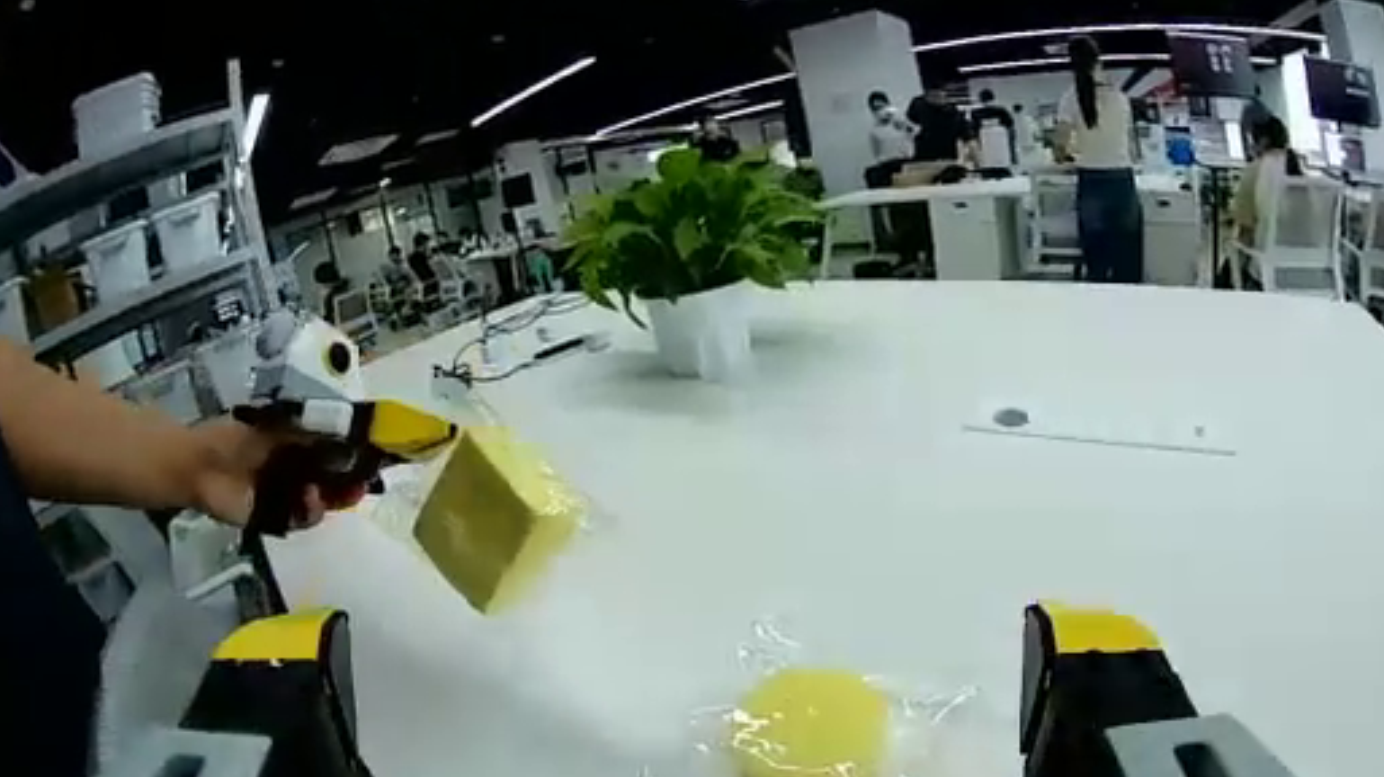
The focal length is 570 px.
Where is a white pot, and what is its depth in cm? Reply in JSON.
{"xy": [697, 330], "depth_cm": 78.5}
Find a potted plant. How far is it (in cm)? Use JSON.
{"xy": [686, 244], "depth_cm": 66.5}
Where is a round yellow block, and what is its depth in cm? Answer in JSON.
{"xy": [810, 727], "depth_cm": 22.4}
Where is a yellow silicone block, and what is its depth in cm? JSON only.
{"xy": [495, 519], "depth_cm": 25.0}
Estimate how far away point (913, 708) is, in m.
0.254
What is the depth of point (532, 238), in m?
5.642
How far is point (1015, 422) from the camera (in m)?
0.509
